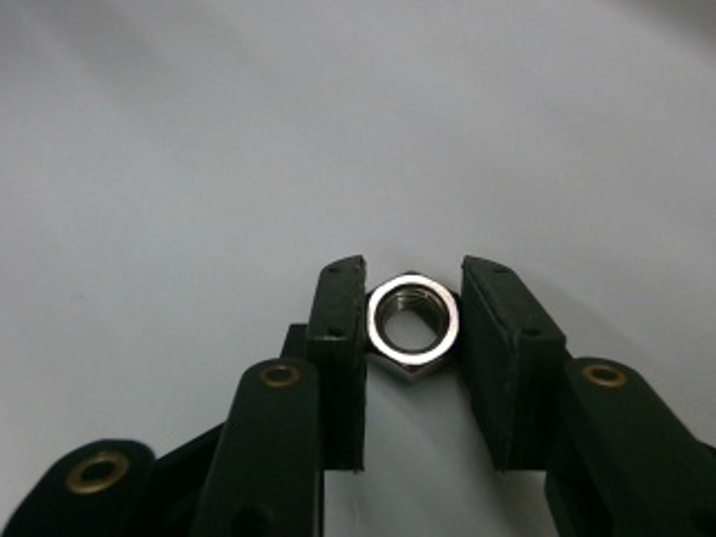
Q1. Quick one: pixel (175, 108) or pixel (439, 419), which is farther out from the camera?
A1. Pixel (175, 108)

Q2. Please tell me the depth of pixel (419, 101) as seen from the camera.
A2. Roughly 14.2 cm

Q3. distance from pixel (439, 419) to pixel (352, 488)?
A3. Roughly 2.3 cm

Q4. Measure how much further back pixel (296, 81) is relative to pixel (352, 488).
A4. Roughly 5.1 cm

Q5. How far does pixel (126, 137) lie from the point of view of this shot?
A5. Roughly 15.0 cm

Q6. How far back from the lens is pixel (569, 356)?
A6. Roughly 7.1 cm

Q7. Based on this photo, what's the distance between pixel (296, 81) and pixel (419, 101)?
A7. Roughly 3.9 cm

